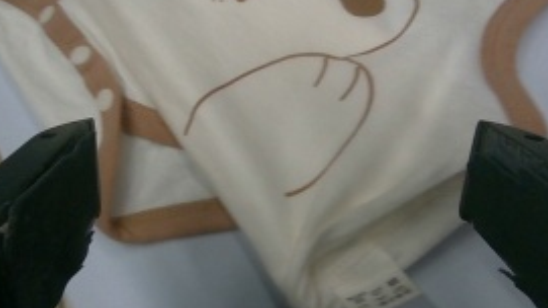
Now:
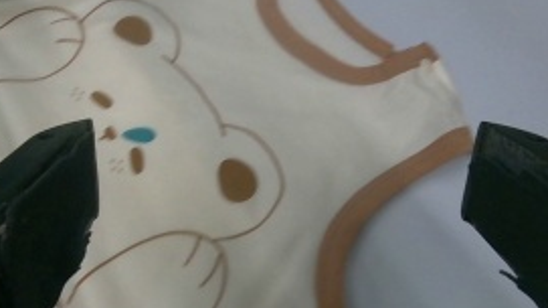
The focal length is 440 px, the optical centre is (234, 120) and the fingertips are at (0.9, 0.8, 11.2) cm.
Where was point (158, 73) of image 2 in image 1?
out of view
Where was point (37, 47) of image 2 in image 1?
out of view
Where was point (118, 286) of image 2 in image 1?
[241, 110]
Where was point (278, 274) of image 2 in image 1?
[435, 76]
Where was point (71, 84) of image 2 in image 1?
out of view
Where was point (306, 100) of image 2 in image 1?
out of view
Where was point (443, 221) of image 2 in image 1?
out of view
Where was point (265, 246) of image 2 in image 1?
[412, 53]
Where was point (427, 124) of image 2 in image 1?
out of view
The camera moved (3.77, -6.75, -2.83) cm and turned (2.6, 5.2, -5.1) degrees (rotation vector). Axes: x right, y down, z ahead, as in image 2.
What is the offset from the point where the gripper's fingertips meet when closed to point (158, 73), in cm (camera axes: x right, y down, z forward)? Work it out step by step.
Same point in image 1: out of view, so can't triangulate
Estimated depth: about 24.7 cm
Right of the camera = (x - centre x) * depth / focal length = (158 - 234) * 24.7 / 440 = -4.3 cm
Down from the camera = (y - centre y) * depth / focal length = (73 - 120) * 24.7 / 440 = -2.6 cm
Offset = (right, down, depth) - fingertips = (-4.3, -2.6, 24.7) - (0.9, 0.8, 11.2) = (-5.2, -3.4, 13.5) cm
Between the fingers? no
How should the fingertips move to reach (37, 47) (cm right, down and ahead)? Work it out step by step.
Same point in image 1: out of view, so can't triangulate
Estimated depth: about 25.4 cm
Right of the camera = (x - centre x) * depth / focal length = (37 - 234) * 25.4 / 440 = -11.4 cm
Down from the camera = (y - centre y) * depth / focal length = (47 - 120) * 25.4 / 440 = -4.2 cm
Offset = (right, down, depth) - fingertips = (-11.4, -4.2, 25.4) - (0.9, 0.8, 11.2) = (-12.3, -5.0, 14.2) cm
Between the fingers? no
